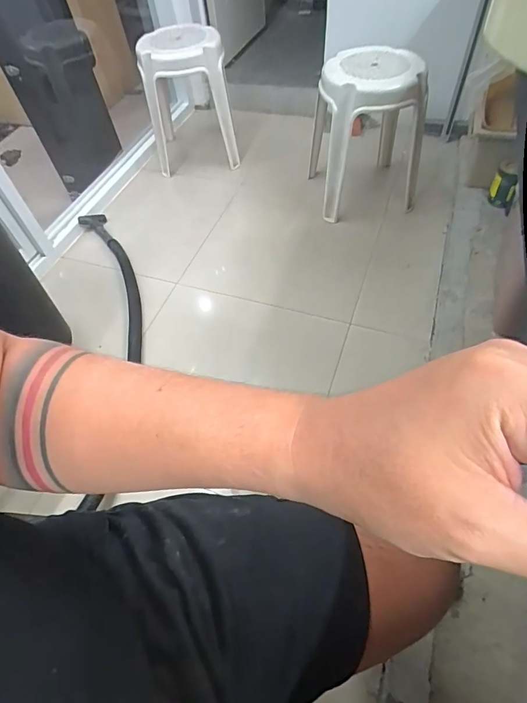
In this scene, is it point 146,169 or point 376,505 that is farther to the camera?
point 146,169

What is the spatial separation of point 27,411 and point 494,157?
1611 mm

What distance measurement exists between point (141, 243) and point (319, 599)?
1.445 m

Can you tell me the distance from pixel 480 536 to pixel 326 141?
1.647 m

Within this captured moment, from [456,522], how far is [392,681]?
837 mm

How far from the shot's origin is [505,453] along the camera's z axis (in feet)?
0.432

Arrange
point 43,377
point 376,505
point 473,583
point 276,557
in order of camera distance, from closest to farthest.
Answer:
1. point 376,505
2. point 43,377
3. point 276,557
4. point 473,583

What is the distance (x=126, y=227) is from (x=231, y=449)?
5.302ft

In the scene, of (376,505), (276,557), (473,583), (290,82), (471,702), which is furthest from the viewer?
(290,82)

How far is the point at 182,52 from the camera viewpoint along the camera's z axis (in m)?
1.463

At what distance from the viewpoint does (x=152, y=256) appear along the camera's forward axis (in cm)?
148.8

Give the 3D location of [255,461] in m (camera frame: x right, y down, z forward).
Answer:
(-0.004, 0.053, 0.195)

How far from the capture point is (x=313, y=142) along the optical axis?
1.570 metres

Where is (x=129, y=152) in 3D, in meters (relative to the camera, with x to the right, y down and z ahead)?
(-0.594, -0.881, 1.796)

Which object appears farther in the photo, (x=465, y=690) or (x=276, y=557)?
(x=465, y=690)

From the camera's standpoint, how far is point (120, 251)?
149.7 centimetres

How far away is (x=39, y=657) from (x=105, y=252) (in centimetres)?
146.1

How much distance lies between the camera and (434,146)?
5.672 feet

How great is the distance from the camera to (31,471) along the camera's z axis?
257 mm

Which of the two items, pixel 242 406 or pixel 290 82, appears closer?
pixel 242 406

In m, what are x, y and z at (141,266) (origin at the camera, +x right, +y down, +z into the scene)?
(-0.441, -0.308, 1.465)

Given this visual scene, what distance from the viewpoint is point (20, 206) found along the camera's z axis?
1.364 m

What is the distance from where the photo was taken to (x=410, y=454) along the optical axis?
14.2 centimetres
